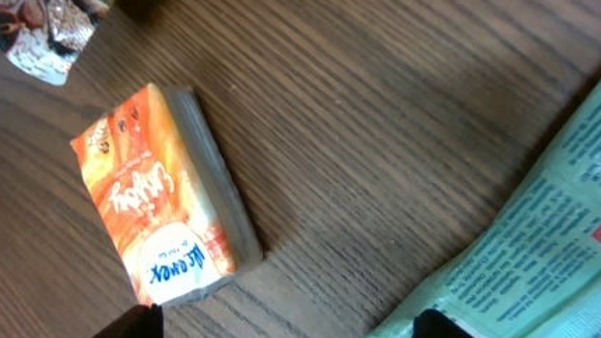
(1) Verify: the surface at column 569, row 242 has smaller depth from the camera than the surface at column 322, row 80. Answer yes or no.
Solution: Yes
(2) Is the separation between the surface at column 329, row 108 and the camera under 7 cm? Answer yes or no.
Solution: No
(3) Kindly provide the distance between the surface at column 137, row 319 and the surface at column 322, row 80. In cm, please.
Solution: Approx. 10.6 cm
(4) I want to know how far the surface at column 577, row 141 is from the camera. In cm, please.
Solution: Approx. 11.7 cm
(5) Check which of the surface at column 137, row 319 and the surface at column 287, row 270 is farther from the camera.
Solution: The surface at column 287, row 270
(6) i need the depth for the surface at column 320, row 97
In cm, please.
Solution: Approx. 16.4 cm
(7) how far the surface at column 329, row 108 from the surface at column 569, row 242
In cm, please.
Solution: Approx. 8.5 cm
